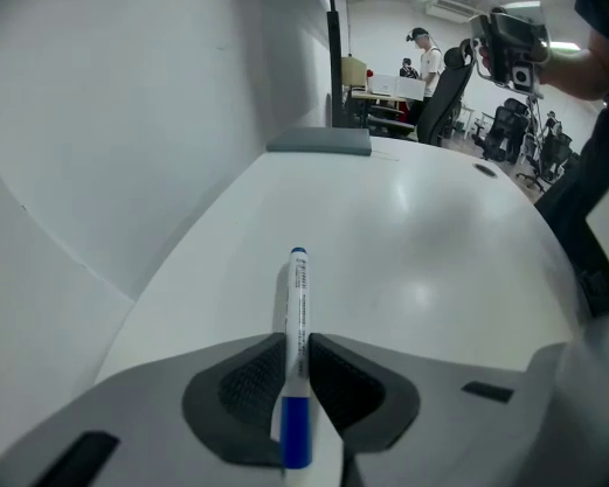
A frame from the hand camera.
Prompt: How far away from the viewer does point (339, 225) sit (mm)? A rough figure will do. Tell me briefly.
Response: 176 millimetres.

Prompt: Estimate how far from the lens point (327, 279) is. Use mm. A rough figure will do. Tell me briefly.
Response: Around 136 millimetres.

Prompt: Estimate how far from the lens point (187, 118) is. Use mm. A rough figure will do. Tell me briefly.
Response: That's 325 millimetres.

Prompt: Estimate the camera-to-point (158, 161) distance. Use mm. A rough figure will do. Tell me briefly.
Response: Approximately 285 millimetres.

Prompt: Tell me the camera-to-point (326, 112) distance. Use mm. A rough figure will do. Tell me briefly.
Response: 1846 millimetres, roughly.

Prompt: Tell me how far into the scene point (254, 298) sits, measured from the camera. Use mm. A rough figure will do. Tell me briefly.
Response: Somewhere near 129 millimetres.

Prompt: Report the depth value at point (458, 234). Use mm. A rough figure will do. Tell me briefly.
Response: Approximately 159 millimetres.

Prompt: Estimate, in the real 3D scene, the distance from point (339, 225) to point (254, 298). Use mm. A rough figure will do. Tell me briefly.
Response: Straight line: 107 millimetres.

